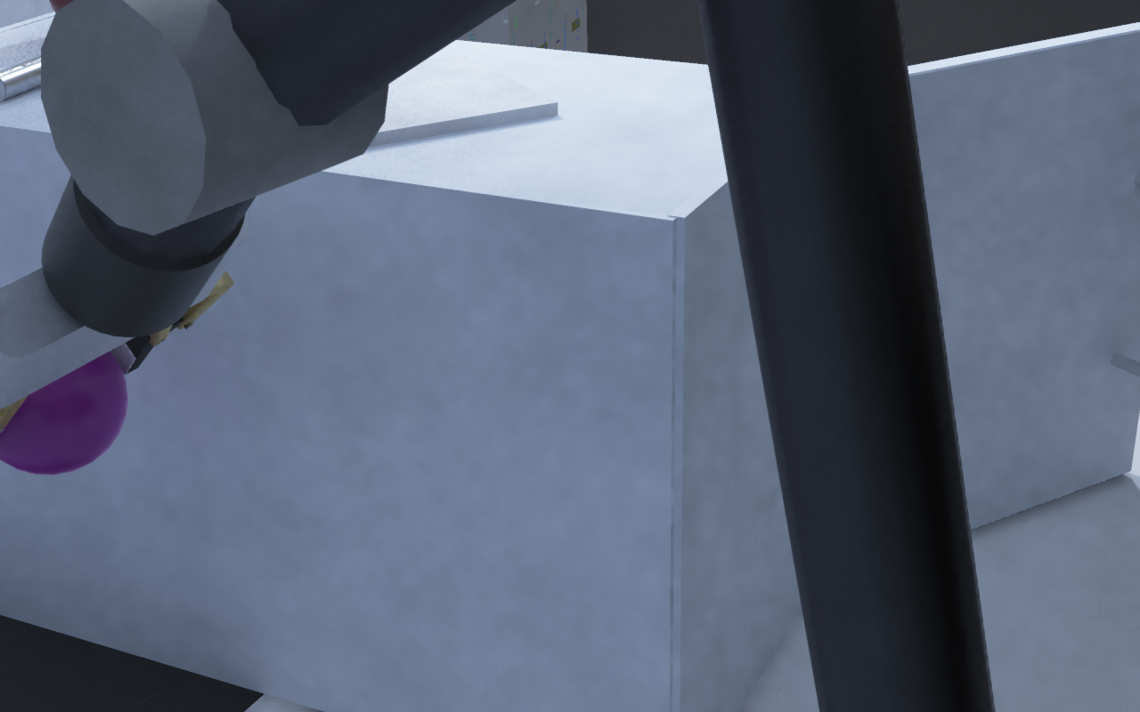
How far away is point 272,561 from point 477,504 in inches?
5.22

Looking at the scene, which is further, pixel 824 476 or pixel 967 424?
pixel 967 424

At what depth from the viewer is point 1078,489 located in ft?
3.326

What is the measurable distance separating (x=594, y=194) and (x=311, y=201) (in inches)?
5.12

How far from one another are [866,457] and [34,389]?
0.332 m

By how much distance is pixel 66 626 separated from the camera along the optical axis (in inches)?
35.21

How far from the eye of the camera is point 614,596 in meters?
0.717

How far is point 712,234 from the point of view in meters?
0.665

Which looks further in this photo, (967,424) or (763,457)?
(967,424)

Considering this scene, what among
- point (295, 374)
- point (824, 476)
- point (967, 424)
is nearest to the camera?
point (824, 476)

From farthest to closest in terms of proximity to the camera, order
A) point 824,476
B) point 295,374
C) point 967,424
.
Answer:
point 967,424, point 295,374, point 824,476

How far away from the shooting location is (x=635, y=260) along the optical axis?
645mm

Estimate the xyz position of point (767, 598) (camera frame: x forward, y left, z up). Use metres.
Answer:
(0.835, -0.102, -0.125)

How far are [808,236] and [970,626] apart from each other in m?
0.128

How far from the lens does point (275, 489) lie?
78.3 cm

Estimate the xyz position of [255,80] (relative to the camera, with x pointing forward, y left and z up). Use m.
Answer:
(0.439, 0.085, 0.075)

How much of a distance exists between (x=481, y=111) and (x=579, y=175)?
0.295ft

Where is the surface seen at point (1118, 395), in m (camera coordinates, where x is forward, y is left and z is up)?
(1.001, -0.338, -0.024)

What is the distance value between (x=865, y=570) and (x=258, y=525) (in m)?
0.419

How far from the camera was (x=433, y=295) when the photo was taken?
2.283ft

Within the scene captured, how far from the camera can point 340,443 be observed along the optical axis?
2.469 feet

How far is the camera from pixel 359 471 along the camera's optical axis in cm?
75.4
